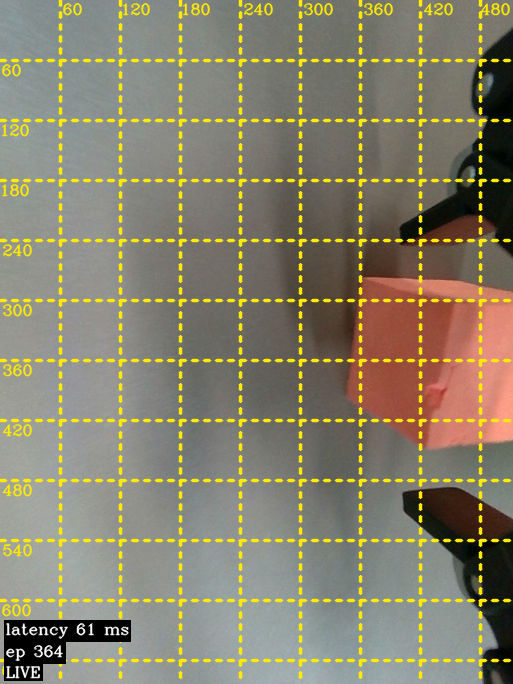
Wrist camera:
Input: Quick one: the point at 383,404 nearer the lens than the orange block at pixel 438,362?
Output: Nope.
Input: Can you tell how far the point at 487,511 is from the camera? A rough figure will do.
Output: ~0.13 m.
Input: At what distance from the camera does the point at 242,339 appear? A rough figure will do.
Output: ~0.18 m.
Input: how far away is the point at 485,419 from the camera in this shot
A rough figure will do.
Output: ~0.15 m.
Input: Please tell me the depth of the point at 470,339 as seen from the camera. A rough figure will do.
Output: ~0.14 m.
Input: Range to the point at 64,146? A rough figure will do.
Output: ~0.14 m.
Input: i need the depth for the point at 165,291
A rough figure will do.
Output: ~0.17 m.
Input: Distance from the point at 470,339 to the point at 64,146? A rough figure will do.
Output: ~0.15 m.
